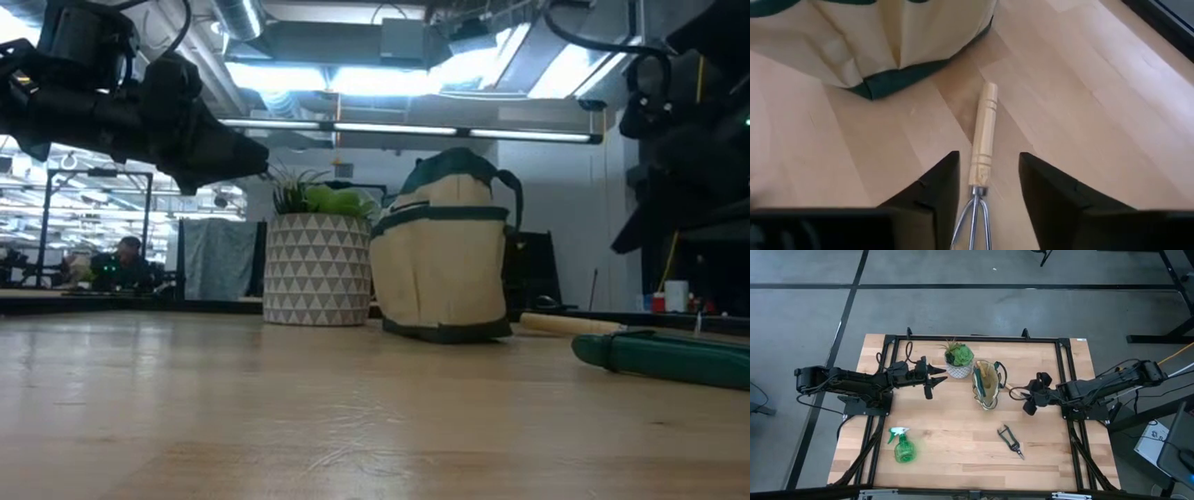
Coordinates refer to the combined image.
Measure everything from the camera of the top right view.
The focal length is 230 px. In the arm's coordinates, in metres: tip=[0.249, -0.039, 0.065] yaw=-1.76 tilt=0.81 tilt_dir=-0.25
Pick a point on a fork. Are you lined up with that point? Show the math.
Fork: at (983, 150)
Where the gripper would land if lowered vertically: (977, 189)
Gap right in the image ≈ 0.004 m
Gap up in the image ≈ 0.031 m
Image right, in the arm's axes = (cos(yaw), sin(yaw)) = (cos(-1.76), sin(-1.76)) = (-0.188, -0.982)
Image up, in the arm's axes = (-sin(yaw), cos(yaw)) = (0.982, -0.188)
Move = gap right · image right + gap up · image up = 0.004 · (-0.188, -0.982) + 0.031 · (0.982, -0.188) = (0.030, -0.010) m
Goal = tip + move = (0.249, -0.039) + (0.030, -0.010) = (0.279, -0.049) m
Distance to move = √(0.030² + (-0.010)²) = 0.032 m
Lined up (within 0.02 m)? 0.032 ≥ 0.02, so no
